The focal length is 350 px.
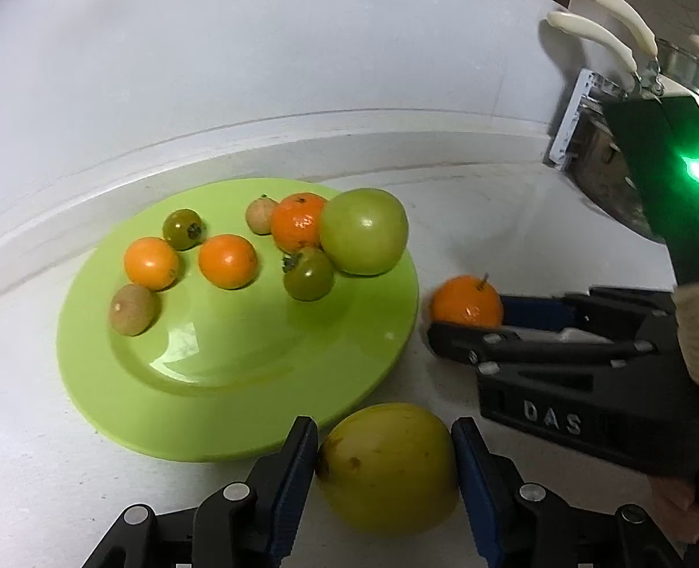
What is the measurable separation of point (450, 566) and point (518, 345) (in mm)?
96

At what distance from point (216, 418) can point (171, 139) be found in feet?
0.724

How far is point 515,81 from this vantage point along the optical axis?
13.70 inches

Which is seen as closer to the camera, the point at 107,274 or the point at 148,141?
the point at 107,274

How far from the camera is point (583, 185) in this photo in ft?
1.306

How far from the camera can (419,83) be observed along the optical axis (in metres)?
0.308

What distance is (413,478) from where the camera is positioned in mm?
89

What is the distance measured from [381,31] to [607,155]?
30.7cm

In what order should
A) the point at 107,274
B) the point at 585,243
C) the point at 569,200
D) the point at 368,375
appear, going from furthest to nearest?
the point at 569,200 > the point at 585,243 > the point at 107,274 > the point at 368,375

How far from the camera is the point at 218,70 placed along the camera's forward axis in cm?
22.2

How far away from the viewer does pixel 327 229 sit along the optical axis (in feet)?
0.599

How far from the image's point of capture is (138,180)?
0.234 meters

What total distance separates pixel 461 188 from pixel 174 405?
317 millimetres

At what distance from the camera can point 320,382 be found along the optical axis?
5.96 inches

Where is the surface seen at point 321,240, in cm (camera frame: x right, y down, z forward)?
(-1.5, -2.4, 19.0)

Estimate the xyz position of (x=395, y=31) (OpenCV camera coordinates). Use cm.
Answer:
(3.4, -23.1, 25.8)

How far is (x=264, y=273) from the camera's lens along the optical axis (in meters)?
0.215

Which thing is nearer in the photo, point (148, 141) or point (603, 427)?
point (603, 427)

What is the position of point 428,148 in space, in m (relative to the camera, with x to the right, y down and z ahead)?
(0.081, -0.147, 0.353)

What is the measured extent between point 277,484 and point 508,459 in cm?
6.4

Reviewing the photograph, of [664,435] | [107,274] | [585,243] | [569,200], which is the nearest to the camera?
[664,435]

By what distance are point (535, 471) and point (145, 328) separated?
219 mm

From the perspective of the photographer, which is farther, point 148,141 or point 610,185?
point 610,185
